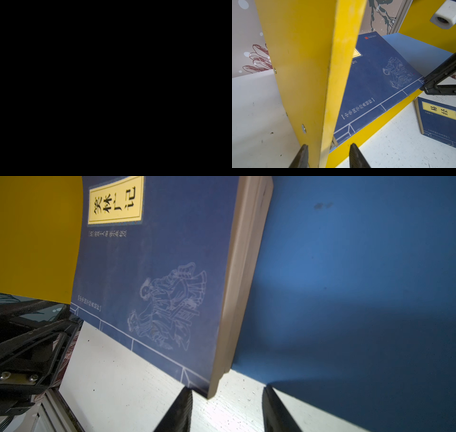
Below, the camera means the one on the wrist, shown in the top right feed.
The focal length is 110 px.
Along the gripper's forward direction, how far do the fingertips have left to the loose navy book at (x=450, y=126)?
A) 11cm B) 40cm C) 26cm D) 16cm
D
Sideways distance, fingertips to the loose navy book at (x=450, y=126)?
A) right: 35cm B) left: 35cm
A
